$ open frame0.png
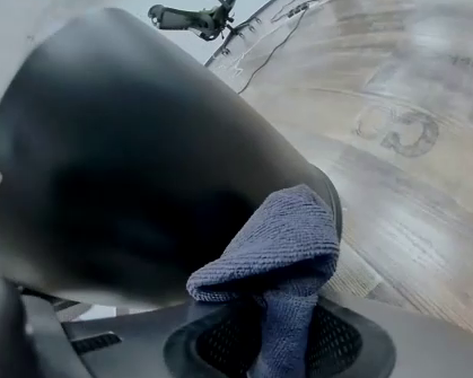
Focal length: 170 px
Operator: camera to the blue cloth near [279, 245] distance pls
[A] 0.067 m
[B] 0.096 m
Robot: A
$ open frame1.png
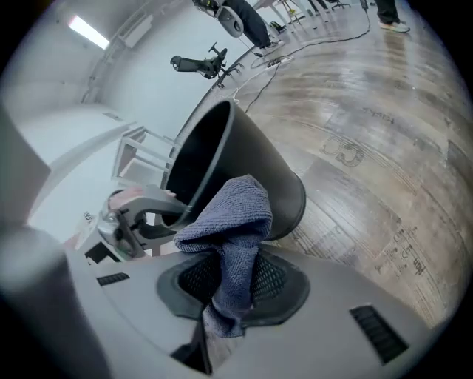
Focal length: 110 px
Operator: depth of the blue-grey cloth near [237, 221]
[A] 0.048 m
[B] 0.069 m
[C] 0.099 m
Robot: B
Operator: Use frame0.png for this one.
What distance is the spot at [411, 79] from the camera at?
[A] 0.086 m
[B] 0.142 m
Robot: B
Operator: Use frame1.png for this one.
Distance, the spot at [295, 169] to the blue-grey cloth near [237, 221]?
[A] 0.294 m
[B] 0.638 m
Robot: A
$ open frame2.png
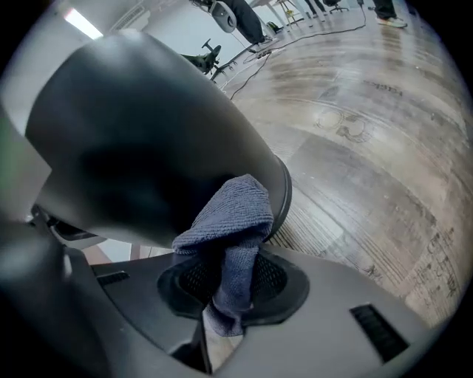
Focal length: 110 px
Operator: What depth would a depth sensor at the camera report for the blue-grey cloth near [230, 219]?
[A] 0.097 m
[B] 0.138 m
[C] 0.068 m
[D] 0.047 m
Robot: C
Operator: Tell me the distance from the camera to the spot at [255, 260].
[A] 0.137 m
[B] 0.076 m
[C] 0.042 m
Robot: B
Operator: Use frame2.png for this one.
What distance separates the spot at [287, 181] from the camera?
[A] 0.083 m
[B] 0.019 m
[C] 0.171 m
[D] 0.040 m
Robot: C
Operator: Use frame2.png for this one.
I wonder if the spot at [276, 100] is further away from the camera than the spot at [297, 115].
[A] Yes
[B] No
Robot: A
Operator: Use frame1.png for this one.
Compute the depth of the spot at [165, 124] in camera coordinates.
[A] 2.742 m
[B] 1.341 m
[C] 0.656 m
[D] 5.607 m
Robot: A
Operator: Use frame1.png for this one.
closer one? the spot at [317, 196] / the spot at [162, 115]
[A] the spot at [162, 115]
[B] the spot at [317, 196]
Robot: B
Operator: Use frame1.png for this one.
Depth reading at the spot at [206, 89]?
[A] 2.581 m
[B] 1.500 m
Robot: A
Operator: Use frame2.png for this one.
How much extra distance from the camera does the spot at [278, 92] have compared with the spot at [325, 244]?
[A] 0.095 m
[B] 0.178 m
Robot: B
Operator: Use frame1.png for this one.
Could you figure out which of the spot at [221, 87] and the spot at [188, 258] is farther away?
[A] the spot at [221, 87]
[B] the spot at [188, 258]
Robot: A
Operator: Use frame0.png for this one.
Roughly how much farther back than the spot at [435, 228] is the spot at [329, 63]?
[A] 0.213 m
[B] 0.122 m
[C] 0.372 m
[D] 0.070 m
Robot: A
